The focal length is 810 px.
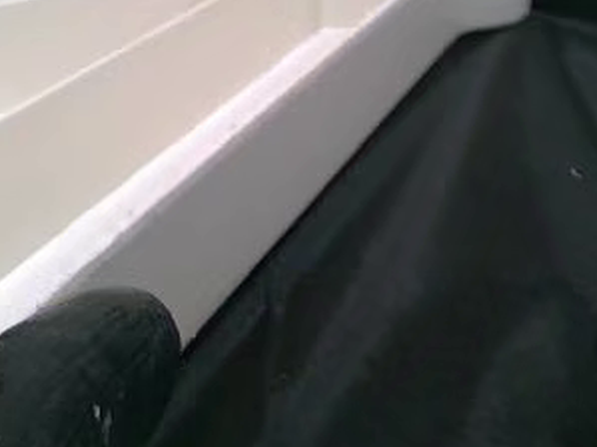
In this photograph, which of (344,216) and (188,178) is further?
(344,216)

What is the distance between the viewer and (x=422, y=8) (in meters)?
0.250

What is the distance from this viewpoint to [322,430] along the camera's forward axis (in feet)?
0.475

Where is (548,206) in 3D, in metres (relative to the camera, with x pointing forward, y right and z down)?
(0.204, 0.064, -0.004)

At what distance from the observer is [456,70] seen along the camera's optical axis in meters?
0.277

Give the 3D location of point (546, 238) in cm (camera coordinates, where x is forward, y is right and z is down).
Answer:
(19.3, 6.0, 0.4)

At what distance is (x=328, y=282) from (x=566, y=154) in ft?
0.281

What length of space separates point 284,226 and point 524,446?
8.1 cm

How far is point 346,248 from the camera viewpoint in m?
0.197

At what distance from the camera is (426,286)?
7.09 inches

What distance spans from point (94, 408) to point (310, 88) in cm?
12.7

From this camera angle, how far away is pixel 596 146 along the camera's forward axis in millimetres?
226

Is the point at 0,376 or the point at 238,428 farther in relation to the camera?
the point at 238,428

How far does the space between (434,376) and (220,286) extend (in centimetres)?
4.8

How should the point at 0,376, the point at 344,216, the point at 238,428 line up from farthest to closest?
the point at 344,216 → the point at 238,428 → the point at 0,376

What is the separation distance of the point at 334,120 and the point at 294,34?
7.5 centimetres

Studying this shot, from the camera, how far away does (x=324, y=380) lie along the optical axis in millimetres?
157

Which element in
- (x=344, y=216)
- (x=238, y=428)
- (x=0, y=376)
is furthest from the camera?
(x=344, y=216)

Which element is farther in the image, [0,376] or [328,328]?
[328,328]

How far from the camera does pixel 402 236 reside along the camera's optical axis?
7.81 inches

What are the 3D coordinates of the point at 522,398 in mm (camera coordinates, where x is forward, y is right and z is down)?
(147, 41, 32)

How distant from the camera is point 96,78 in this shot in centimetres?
18.4

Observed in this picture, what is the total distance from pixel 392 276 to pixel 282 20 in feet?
0.373
